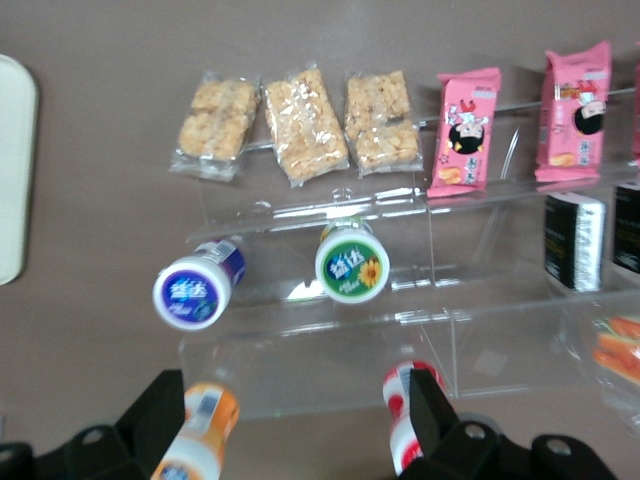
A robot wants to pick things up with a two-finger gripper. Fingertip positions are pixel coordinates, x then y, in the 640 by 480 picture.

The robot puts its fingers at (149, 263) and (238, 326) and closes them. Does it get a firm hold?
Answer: Yes

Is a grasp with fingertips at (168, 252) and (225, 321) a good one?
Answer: Yes

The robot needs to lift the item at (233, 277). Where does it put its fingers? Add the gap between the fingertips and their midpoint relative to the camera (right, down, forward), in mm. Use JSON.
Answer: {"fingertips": [[167, 251], [234, 316]], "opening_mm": 77, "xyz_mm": [-102, 37, 320]}

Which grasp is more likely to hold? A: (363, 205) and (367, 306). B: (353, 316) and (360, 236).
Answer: A

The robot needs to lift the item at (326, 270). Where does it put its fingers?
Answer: [[304, 265], [397, 250]]

